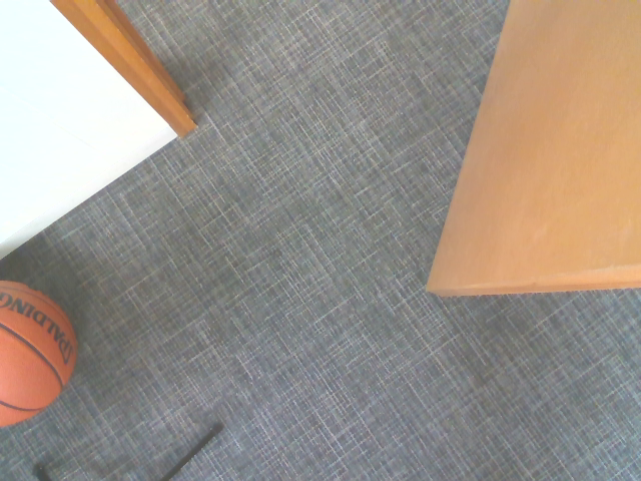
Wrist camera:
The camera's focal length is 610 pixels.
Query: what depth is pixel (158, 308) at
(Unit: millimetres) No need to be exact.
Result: The camera sees pixel (158, 308) at a depth of 1122 mm.
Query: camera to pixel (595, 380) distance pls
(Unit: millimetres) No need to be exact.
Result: Pixel (595, 380) appears at a camera distance of 1095 mm.
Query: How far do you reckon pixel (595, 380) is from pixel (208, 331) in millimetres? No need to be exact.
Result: The distance from pixel (595, 380) to pixel (208, 331) is 701 mm.
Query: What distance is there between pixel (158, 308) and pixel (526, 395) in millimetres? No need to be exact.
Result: In the real scene, pixel (158, 308) and pixel (526, 395) are separated by 683 mm, point to point.
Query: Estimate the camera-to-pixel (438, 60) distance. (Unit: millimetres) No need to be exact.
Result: The camera is separated from pixel (438, 60) by 1173 mm.
